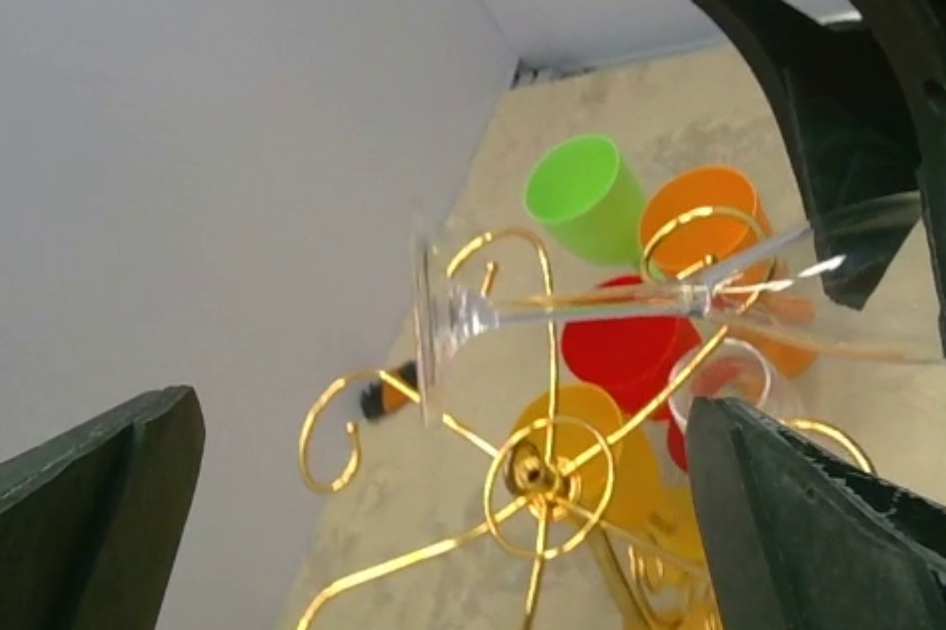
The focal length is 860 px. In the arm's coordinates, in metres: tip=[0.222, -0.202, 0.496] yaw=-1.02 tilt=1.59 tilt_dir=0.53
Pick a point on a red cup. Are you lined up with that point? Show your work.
Red cup: at (623, 351)
Spot straight below the gripper: below the image
Offset right in the image ≈ -0.090 m
Offset up in the image ≈ 0.258 m
Image right, in the arm's axes = (cos(yaw), sin(yaw)) = (cos(-1.02), sin(-1.02)) = (0.523, -0.852)
Image up, in the arm's axes = (-sin(yaw), cos(yaw)) = (0.852, 0.523)
Move = offset right · image right + offset up · image up = -0.090 · (0.523, -0.852) + 0.258 · (0.852, 0.523) = (0.173, 0.212) m
Goal = tip + move = (0.222, -0.202) + (0.173, 0.212) = (0.395, 0.010) m
Length of the move = √(0.173² + 0.212²) = 0.274 m
Lined up (within 0.02 m)? 0.274 ≥ 0.02, so no
